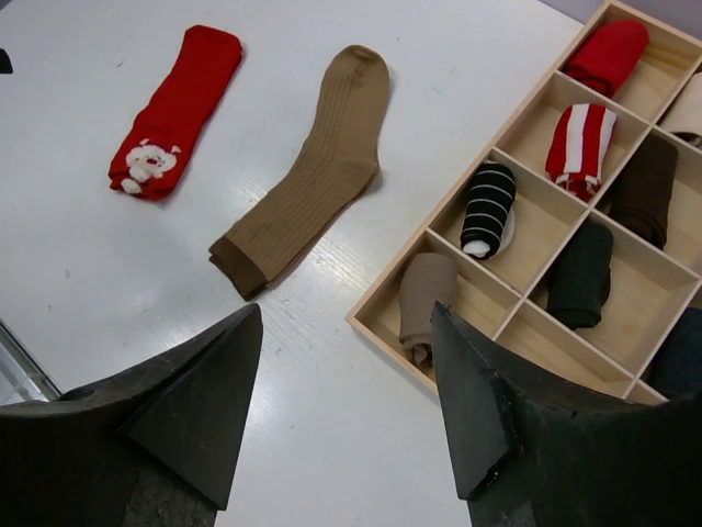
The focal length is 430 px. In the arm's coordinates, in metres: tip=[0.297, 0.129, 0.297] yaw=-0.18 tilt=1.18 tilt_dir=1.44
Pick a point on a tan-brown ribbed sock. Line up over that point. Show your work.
Tan-brown ribbed sock: pixel (335, 167)
Where the gripper would land: (386, 366)
Gap right in the image ≈ -0.054 m
Gap up in the image ≈ 0.214 m
Image right, in the arm's axes = (cos(yaw), sin(yaw)) = (cos(-0.18), sin(-0.18)) = (0.984, -0.179)
Image up, in the arm's axes = (-sin(yaw), cos(yaw)) = (0.179, 0.984)
Move = gap right × image right + gap up × image up = -0.054 × (0.984, -0.179) + 0.214 × (0.179, 0.984) = (-0.015, 0.220) m
New position = tip + move = (0.297, 0.129) + (-0.015, 0.220) = (0.282, 0.349) m
Distance to move = √((-0.015)² + 0.220²) = 0.221 m
Already lined up (within 0.02 m)? 0.221 ≥ 0.02, so no
